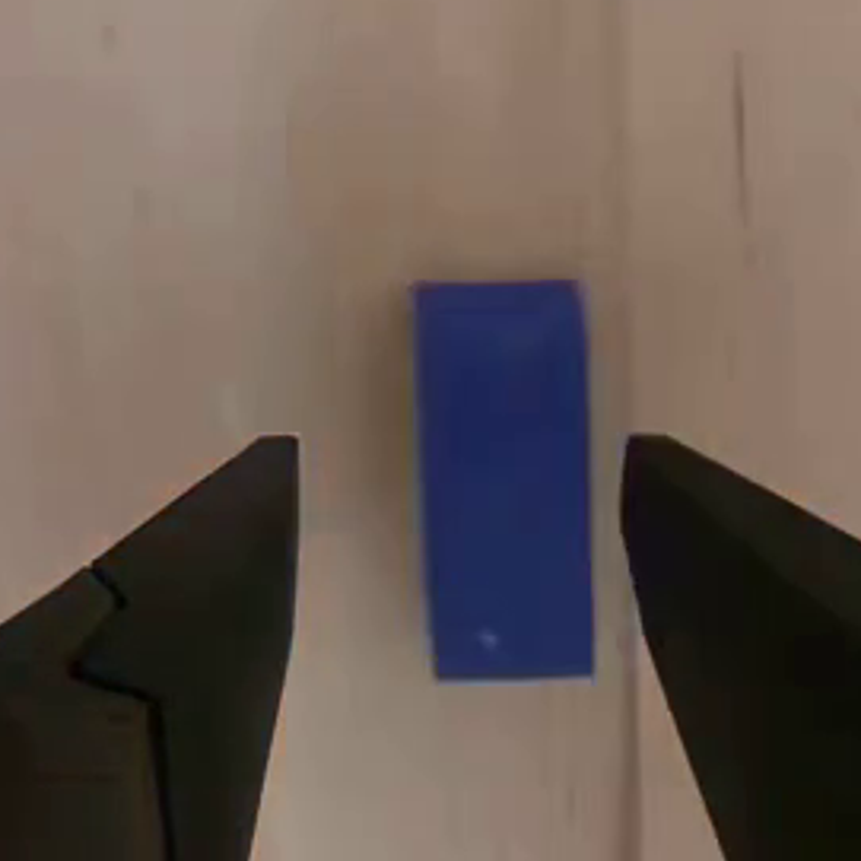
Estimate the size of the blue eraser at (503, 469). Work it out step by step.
Actual size: about 4.8 cm
Opposite edges: (499, 285), (509, 679)
Size in the image = sqrt((509 - 499)^2 + (679 - 285)^2) = 394 px
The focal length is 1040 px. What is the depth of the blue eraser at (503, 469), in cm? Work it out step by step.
Distance = focal length * actual size / size in the image = 1040 * 4.8 / 394 = 12.7 cm
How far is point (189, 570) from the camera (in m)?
0.07
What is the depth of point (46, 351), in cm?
12.7
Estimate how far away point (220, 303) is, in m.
0.13
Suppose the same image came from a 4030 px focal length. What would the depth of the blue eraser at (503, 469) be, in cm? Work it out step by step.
Distance = focal length * actual size / size in the image = 4030 * 4.8 / 394 = 49.1 cm
